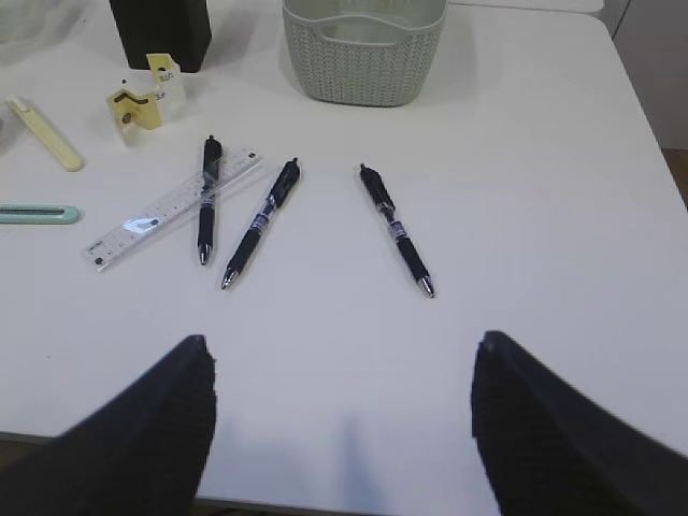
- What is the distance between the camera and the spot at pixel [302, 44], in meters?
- Looks like 0.482 meters.
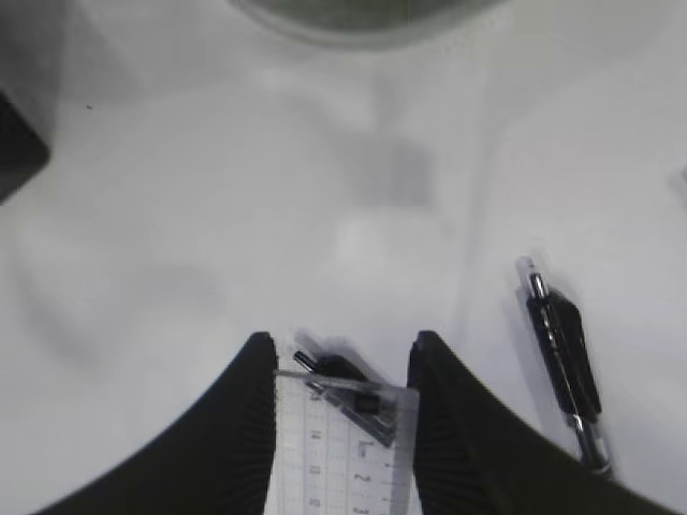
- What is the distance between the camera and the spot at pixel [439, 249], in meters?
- Looks like 0.188 meters.
